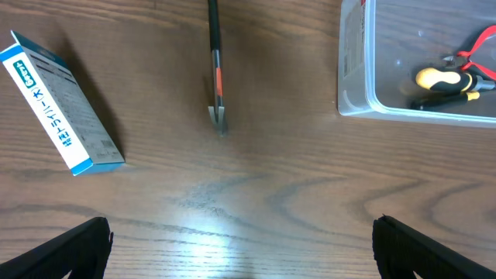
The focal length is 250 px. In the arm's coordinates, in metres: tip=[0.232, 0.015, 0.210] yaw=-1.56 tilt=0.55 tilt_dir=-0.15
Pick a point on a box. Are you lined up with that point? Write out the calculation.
Box: pixel (40, 73)
Where the gripper would land: (231, 182)
Error right in the image ≈ -0.184 m
Error up in the image ≈ 0.108 m
Image right, in the arm's axes = (cos(yaw), sin(yaw)) = (cos(-1.56), sin(-1.56)) = (0.011, -1.000)
Image up, in the arm's axes = (-sin(yaw), cos(yaw)) = (1.000, 0.011)
Move = error right * image right + error up * image up = -0.184 * (0.011, -1.000) + 0.108 * (1.000, 0.011) = (0.106, 0.185) m
Target = tip + move = (0.232, 0.015) + (0.106, 0.185) = (0.338, 0.200) m
Length of the move = sqrt(0.106^2 + 0.185^2) = 0.213 m
Lined up (within 0.02 m)? 0.213 >= 0.02, so no
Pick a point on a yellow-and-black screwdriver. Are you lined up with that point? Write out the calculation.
Yellow-and-black screwdriver: pixel (460, 85)
Where the gripper would land: (231, 182)
Error right in the image ≈ 0.293 m
Error up in the image ≈ 0.127 m
Image right, in the arm's axes = (cos(yaw), sin(yaw)) = (cos(-1.56), sin(-1.56)) = (0.011, -1.000)
Image up, in the arm's axes = (-sin(yaw), cos(yaw)) = (1.000, 0.011)
Move = error right * image right + error up * image up = 0.293 * (0.011, -1.000) + 0.127 * (1.000, 0.011) = (0.130, -0.292) m
Target = tip + move = (0.232, 0.015) + (0.130, -0.292) = (0.362, -0.277) m
Length of the move = sqrt(0.130^2 + (-0.292)^2) = 0.320 m
Lined up (within 0.02 m)? 0.320 >= 0.02, so no
